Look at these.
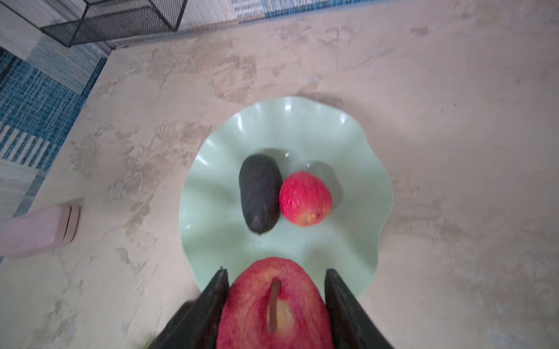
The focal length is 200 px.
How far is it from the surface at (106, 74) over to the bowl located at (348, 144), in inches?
I get 25.7 in.
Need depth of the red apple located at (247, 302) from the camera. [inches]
That's 3.1 in.
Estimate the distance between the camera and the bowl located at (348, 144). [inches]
Maybe 8.4 in.
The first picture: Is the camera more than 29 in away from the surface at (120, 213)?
nope
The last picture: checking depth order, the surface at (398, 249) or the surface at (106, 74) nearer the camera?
The closer one is the surface at (398, 249).
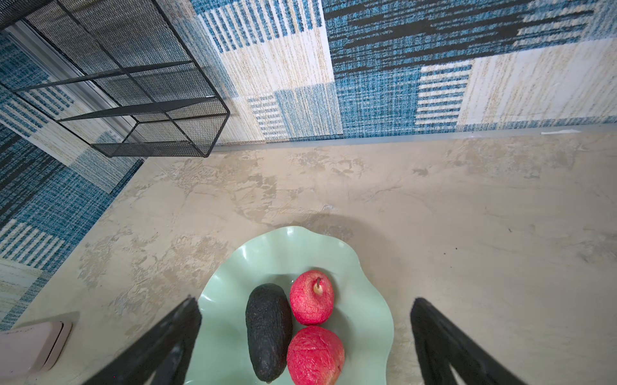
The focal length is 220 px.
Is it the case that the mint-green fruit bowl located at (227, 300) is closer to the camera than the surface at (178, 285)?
yep
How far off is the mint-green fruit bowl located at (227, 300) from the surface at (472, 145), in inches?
Roughly 17.3 in in a straight line.
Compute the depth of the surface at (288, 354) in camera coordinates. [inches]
I'd estimate 8.8 in.
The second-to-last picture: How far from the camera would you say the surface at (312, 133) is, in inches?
The camera is 9.5 in from the surface at (312, 133).
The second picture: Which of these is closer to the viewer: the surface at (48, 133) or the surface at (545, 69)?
The surface at (545, 69), it seems.
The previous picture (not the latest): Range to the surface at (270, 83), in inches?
About 13.5 in.
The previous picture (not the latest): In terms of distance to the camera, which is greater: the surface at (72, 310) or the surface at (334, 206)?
The surface at (72, 310), by depth.
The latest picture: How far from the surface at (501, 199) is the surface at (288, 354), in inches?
The distance is about 13.1 in.
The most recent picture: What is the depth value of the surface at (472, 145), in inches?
The surface at (472, 145) sits about 14.1 in away.
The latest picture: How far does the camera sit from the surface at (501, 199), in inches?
11.8 in, roughly.
